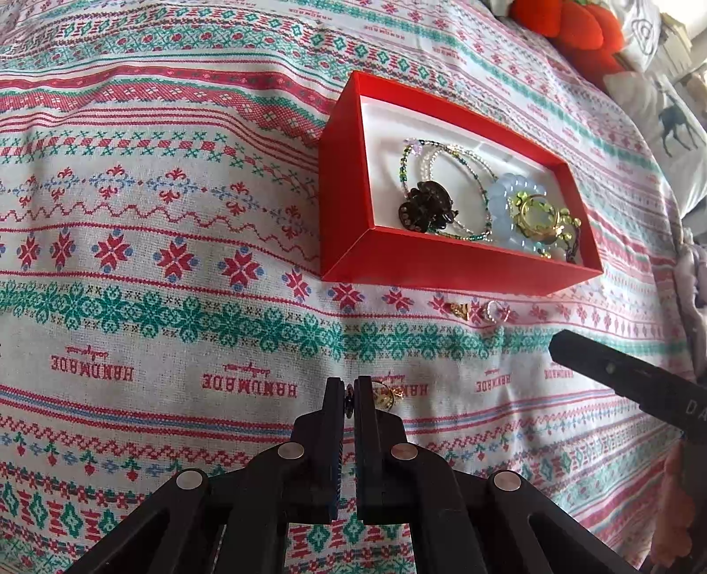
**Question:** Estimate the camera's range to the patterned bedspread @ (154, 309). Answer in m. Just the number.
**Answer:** 0.114

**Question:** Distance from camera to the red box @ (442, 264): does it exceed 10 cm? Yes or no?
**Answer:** Yes.

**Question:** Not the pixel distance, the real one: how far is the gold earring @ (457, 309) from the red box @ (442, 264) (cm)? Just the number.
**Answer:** 4.7

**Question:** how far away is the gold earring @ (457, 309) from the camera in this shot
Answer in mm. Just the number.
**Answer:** 185

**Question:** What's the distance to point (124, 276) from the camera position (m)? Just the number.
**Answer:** 0.107

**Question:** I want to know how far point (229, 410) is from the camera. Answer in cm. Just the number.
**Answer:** 12.0

